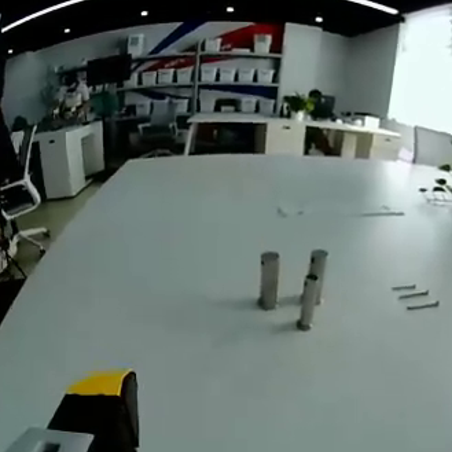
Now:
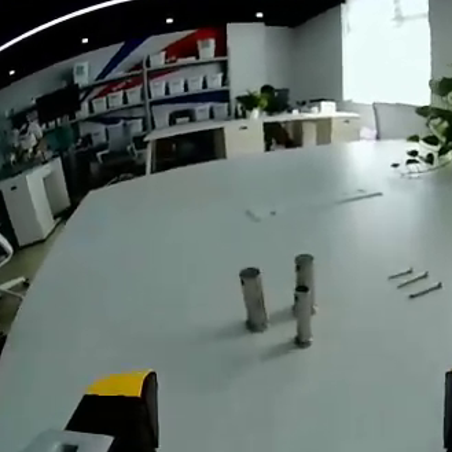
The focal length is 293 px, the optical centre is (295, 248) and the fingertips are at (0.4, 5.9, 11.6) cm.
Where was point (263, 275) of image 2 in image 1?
[280, 260]
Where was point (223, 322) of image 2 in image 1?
[235, 296]
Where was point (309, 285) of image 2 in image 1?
[319, 276]
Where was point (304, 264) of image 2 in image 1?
[318, 258]
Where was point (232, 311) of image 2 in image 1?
[246, 288]
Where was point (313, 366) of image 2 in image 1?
[310, 348]
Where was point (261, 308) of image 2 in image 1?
[274, 290]
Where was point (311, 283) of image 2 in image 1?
[321, 276]
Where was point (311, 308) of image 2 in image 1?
[317, 298]
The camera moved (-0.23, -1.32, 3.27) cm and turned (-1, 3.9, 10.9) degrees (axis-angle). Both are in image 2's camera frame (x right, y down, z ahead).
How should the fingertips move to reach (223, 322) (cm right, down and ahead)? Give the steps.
Match in image 1: (235, 296)
Lens distortion: too large to triangulate
Depth by eye ≈ 29.9 cm
Right of the camera ≈ -7.7 cm
Down from the camera ≈ 7.9 cm
From the fingertips = (right, down, depth) - fingertips = (-7.7, 7.9, 29.9) - (0.4, 5.9, 11.6) = (-8.1, 2.0, 18.3) cm
Would the fingertips close on that exact spot? no
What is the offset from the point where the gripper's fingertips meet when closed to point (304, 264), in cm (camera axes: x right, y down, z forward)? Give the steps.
Match in image 1: (318, 258)
Lens distortion: small
Without the rotation = (318, 258) rotated by (1, -3.9, -10.9) degrees = (299, 250)
Shift in y = 250 - 264 = -14 px
Pixels from centre = 250 - 248 = 2 px
Depth = (focal length · move down - pixels from centre · move ahead) / shift = (293 · (-1.32) - 2 · 3.27) / (-14) = (-386.76 - 6.54) / (-14) = -393.3 / (-14) = 28.1 cm
Right of the camera = (x - centre x) · depth / focal length = (304 - 295) · 28.1 / 293 = 0.9 cm
Down from the camera = (y - centre y) · depth / focal length = (264 - 248) · 28.1 / 293 = 1.5 cm
From the fingertips = (right, down, depth) - fingertips = (0.9, 1.5, 28.1) - (0.4, 5.9, 11.6) = (0.5, -4.4, 16.5) cm
Would the fingertips close on that exact spot? no
